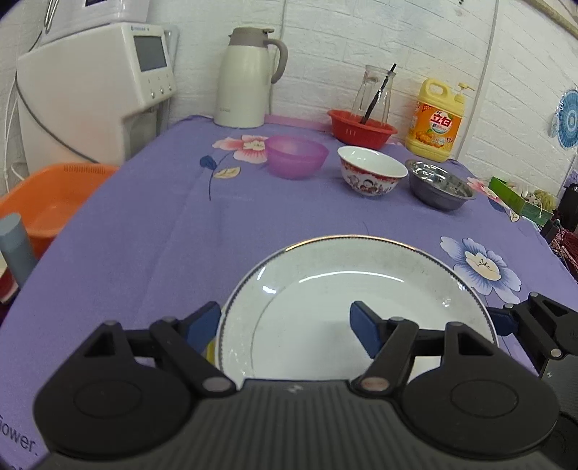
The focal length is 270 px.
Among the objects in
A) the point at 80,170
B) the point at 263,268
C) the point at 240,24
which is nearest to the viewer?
the point at 263,268

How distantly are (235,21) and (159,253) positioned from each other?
2.205 ft

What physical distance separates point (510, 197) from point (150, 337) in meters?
1.10

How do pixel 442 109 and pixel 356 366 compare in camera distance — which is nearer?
pixel 356 366

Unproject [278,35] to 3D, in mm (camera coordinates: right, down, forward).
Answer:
(-53, -548, 571)

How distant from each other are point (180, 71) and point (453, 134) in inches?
31.72

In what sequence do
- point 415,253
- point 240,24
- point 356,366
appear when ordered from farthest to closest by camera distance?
point 240,24 > point 415,253 > point 356,366

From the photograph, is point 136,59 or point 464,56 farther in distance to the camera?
point 464,56

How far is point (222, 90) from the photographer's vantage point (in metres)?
0.55

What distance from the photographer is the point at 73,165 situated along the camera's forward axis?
18.92 inches

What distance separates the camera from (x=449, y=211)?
0.42 meters

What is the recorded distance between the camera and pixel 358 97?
22.40 inches

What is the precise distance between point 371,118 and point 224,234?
0.52 m

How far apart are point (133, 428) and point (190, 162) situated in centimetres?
41.8

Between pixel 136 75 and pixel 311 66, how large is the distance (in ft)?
1.50

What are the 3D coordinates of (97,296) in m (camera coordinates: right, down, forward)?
(-0.167, 0.047, 0.175)

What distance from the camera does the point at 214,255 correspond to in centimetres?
24.3

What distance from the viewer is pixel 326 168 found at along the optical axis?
17.94 inches

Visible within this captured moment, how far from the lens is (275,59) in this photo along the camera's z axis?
60.8 cm

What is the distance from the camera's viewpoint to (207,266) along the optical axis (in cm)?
23.1

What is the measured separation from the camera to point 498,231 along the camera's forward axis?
0.40m

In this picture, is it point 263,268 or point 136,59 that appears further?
point 136,59

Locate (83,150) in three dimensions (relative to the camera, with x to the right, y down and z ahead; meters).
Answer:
(-0.529, -0.220, 0.478)
